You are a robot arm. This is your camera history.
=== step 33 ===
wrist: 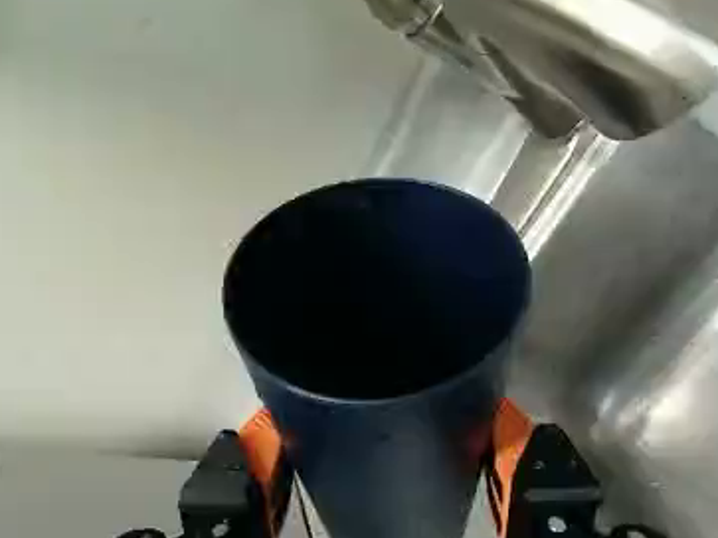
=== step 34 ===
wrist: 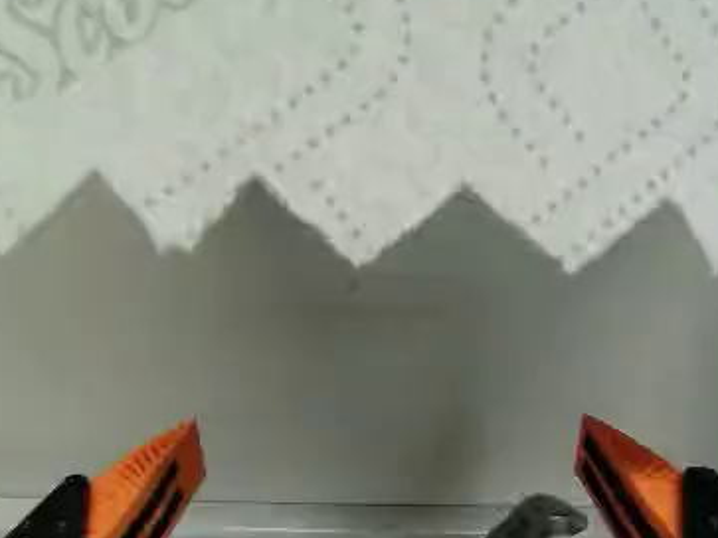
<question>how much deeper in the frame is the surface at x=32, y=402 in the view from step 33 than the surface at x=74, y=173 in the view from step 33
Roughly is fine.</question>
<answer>3 inches.</answer>
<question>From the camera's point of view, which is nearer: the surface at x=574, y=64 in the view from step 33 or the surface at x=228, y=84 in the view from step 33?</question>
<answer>The surface at x=574, y=64 in the view from step 33.</answer>
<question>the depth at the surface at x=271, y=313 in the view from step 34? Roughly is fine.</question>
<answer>12 inches.</answer>
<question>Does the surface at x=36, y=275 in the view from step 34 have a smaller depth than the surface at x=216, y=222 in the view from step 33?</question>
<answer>Yes.</answer>
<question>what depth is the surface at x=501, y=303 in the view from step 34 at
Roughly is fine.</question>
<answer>12 inches.</answer>
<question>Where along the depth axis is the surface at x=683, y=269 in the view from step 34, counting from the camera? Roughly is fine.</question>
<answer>11 inches.</answer>
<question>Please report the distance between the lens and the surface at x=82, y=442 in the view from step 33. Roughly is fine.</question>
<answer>21 inches.</answer>
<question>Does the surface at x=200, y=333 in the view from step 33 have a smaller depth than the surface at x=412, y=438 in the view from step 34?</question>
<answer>No.</answer>
